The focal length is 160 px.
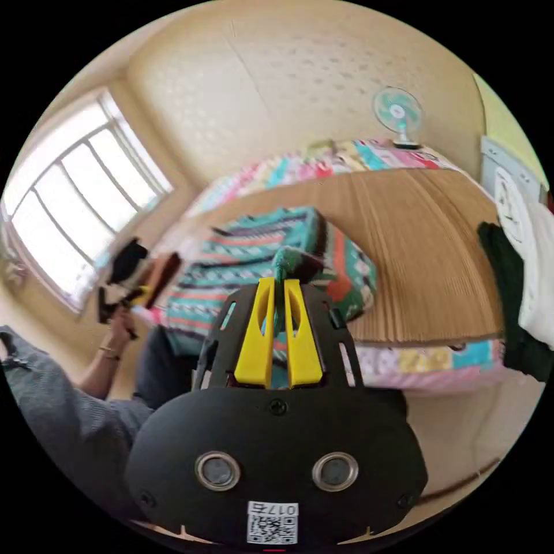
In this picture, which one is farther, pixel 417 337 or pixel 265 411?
pixel 417 337

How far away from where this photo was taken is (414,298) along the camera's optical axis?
327 mm

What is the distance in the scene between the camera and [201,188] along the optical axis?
2106 mm

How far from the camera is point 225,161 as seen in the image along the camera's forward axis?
1708 mm

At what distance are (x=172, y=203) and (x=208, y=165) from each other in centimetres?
71.6

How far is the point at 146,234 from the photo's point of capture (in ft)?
5.252

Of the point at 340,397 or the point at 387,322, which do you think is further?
the point at 387,322

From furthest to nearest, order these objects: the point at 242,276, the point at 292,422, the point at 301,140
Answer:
the point at 301,140 > the point at 242,276 > the point at 292,422

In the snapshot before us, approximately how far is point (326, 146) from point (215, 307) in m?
1.590

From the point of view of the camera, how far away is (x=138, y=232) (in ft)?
4.995

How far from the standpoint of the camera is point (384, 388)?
0.257m

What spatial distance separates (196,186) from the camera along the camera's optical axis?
2056 mm

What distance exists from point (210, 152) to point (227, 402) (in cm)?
249.4

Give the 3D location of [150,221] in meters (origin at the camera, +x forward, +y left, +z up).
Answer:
(1.625, 1.630, 0.793)

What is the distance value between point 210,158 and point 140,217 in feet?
3.955

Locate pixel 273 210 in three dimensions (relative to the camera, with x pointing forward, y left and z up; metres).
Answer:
(0.833, 0.017, 0.396)

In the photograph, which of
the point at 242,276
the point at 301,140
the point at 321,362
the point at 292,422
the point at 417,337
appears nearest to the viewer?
the point at 292,422

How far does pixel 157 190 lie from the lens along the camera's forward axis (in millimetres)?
1687

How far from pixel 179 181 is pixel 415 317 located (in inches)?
110.82

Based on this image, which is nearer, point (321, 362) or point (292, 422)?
point (292, 422)

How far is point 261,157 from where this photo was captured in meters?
1.605

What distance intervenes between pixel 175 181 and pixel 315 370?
8.953ft

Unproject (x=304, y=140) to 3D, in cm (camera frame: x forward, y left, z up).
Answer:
(134.3, -30.6, 155.8)
